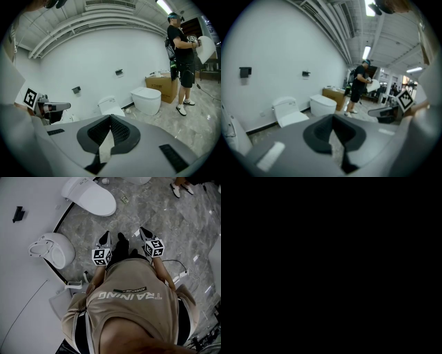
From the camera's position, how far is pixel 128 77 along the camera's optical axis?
1350mm

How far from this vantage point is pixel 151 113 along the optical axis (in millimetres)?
854

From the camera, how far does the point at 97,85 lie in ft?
4.05

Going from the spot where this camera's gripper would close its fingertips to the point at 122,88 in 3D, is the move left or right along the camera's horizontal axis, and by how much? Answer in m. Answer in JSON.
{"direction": "right", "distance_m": 0.325}

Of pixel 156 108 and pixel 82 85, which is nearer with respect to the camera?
pixel 156 108

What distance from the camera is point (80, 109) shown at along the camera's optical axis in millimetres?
1249

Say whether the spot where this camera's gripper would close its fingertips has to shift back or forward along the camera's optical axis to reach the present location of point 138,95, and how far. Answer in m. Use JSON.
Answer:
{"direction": "forward", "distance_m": 0.890}

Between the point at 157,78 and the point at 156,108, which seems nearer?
the point at 156,108

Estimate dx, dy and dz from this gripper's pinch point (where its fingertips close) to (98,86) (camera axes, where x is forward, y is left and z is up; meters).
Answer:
(1.137, 0.290, 0.130)

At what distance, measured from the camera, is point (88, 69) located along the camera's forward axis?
1135mm

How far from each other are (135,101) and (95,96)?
3.249 ft

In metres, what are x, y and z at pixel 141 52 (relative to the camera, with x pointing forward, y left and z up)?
(1.304, -0.990, 1.162)

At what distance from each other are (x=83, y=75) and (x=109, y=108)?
3.177ft

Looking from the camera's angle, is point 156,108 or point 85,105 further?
point 85,105

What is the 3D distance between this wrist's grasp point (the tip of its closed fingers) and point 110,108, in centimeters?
96.6

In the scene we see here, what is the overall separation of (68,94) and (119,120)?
1518 millimetres

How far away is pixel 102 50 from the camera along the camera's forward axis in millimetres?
1113

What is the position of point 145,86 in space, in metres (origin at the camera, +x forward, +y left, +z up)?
(1.510, -1.156, 0.103)

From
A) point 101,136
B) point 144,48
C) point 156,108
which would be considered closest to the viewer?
point 101,136

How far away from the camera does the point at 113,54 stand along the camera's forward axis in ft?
3.87

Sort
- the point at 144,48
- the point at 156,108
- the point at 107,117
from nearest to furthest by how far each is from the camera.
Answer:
the point at 107,117 → the point at 156,108 → the point at 144,48

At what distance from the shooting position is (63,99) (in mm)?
1115

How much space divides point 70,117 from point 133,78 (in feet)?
5.95

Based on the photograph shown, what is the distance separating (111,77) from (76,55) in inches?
41.76

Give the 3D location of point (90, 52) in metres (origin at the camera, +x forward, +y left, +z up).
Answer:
(1.077, 0.476, 0.897)

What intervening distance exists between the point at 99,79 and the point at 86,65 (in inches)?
18.26

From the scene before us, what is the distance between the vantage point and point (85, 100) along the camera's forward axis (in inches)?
48.70
